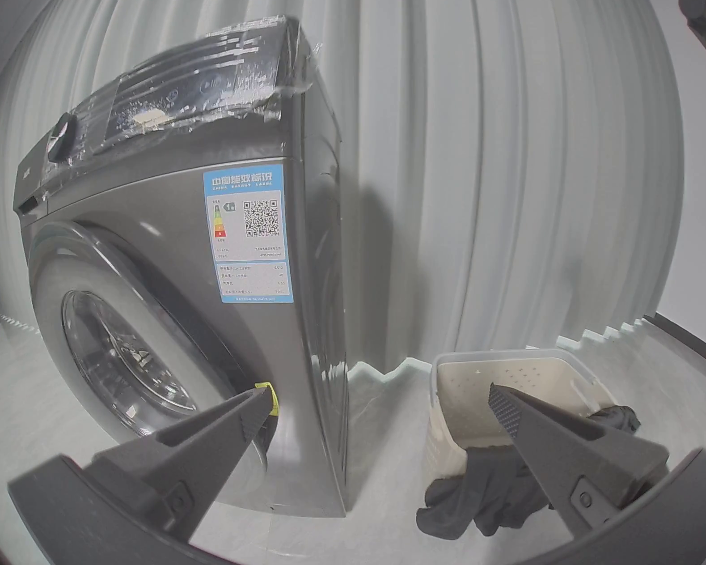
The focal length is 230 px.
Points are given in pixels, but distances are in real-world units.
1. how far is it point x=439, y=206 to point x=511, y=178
Looks like 267 mm.
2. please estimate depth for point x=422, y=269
Depth: 806 mm.
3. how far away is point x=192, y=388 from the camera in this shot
199 mm, roughly.
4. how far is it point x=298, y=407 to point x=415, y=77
About 846 mm apart.
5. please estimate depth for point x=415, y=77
I'd say 535 mm.
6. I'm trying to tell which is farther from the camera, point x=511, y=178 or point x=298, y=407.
It's point x=511, y=178.
